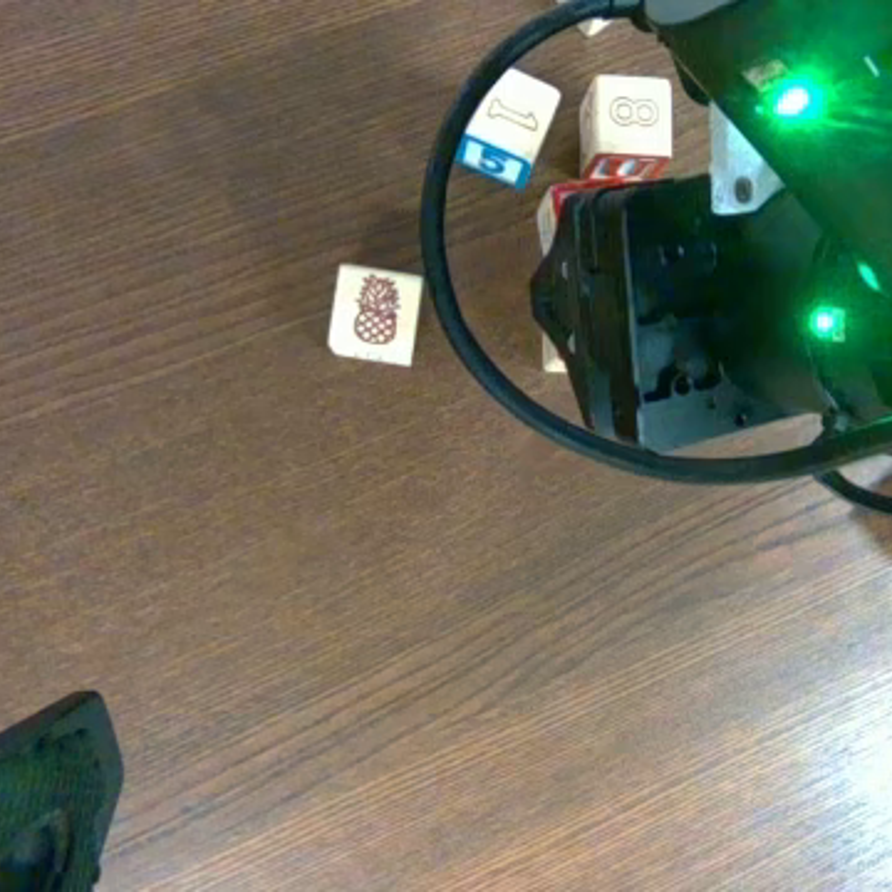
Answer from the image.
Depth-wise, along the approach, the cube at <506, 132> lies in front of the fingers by 0.25 m.
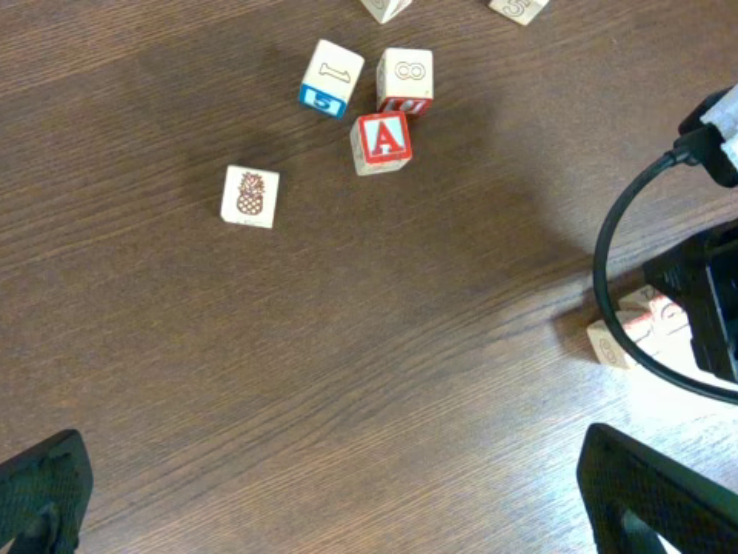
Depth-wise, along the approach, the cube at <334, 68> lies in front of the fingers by 0.25 m.
